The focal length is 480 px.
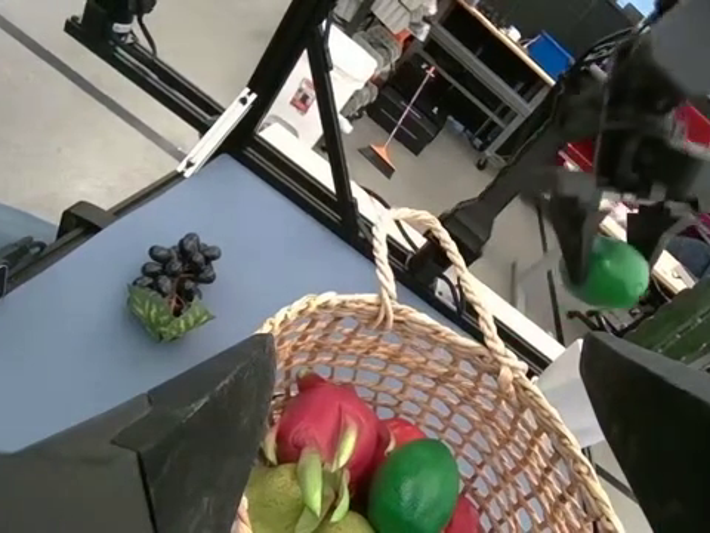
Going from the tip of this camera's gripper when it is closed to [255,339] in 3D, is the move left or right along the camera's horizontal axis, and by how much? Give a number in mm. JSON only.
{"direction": "left", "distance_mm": 38}

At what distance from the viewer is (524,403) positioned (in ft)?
1.213

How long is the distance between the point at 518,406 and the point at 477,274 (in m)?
2.497

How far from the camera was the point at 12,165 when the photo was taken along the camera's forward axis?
4.929 feet

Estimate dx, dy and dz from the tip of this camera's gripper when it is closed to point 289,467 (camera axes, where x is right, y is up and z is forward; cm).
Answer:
(-6.3, -12.4, 23.5)

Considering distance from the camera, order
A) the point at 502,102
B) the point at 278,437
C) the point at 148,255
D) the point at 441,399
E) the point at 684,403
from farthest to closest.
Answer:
the point at 502,102, the point at 148,255, the point at 441,399, the point at 278,437, the point at 684,403

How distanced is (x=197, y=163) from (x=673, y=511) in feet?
2.176

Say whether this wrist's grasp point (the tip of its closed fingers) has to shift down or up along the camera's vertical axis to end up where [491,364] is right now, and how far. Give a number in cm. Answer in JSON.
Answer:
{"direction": "down", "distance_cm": 6.0}

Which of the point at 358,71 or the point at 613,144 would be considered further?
the point at 358,71

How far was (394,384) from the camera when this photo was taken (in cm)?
44.3

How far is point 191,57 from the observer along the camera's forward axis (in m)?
2.520

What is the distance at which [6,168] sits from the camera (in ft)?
4.872

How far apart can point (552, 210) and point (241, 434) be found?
37.9 cm

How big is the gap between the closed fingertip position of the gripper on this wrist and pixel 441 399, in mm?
342

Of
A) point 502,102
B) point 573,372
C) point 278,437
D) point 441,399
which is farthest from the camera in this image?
point 502,102

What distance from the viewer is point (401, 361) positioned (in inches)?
16.62

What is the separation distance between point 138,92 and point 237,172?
1682 mm

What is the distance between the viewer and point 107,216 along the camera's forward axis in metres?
0.521

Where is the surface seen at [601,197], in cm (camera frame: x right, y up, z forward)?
(19.7, 5.5, 37.2)

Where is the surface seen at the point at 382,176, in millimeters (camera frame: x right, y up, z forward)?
(170, 543, 2912)

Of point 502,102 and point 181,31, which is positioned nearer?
point 181,31

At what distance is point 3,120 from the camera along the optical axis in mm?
1592

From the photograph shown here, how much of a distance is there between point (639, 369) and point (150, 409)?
8.1 centimetres

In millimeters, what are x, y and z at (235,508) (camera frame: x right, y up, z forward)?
(-22, -44, 88)

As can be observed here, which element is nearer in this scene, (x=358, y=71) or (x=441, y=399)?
(x=441, y=399)

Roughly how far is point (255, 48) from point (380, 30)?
0.863 m

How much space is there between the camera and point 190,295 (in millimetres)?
477
